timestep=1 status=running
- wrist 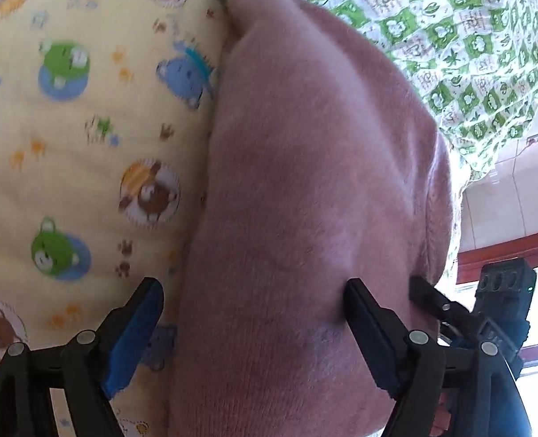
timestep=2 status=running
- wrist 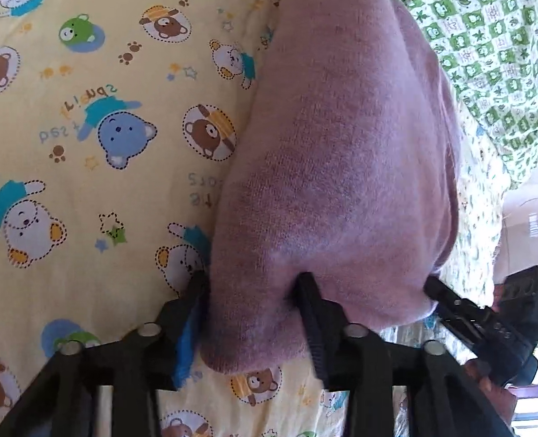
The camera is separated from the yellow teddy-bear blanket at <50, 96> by 8.7 cm.
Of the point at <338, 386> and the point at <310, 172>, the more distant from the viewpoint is the point at <310, 172>.
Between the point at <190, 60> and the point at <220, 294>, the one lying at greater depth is the point at <190, 60>.
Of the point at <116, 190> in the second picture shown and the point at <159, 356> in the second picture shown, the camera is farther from the point at <116, 190> in the second picture shown.
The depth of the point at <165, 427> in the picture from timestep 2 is 9.7 cm.
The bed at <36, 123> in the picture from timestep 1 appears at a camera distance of 7.5 cm.
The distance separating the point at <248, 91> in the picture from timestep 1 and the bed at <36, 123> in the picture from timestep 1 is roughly 9.7 cm.
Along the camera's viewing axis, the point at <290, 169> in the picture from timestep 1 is 11.1 cm out.
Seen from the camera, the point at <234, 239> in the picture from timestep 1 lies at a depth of 11.0 cm.
